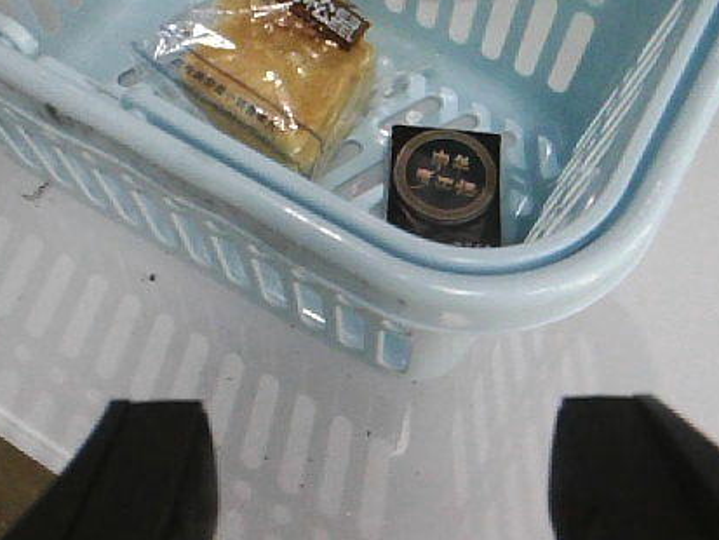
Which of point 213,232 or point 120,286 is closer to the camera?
point 213,232

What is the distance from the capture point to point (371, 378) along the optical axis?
0.400 m

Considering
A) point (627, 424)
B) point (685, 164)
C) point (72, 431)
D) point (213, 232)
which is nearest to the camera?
point (627, 424)

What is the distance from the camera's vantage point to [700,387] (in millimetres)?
404

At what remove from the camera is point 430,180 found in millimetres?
402

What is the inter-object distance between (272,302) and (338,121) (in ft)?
0.303

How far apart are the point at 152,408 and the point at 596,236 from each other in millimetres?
147

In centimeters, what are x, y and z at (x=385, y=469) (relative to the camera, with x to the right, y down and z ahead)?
(1.2, 8.8, 38.4)

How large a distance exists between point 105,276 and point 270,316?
0.082m

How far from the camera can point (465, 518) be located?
0.377 m

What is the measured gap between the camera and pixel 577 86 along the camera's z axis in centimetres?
41.6

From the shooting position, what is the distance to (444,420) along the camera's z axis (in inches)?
15.48

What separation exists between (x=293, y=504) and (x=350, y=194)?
5.93 inches

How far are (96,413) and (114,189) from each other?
0.102 meters

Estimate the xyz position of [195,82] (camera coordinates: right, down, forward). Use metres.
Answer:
(-0.077, -0.088, 0.401)

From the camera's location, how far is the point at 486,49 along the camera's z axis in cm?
43.7

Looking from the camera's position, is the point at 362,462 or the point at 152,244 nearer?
the point at 362,462

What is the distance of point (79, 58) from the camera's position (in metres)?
0.451

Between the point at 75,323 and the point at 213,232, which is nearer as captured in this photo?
the point at 213,232

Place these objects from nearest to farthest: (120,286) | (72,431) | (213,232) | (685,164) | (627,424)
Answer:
(627,424)
(685,164)
(213,232)
(72,431)
(120,286)

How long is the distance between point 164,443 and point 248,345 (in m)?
0.305

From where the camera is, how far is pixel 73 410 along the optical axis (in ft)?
1.271

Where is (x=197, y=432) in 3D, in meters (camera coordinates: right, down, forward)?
(-0.019, 0.019, 0.104)
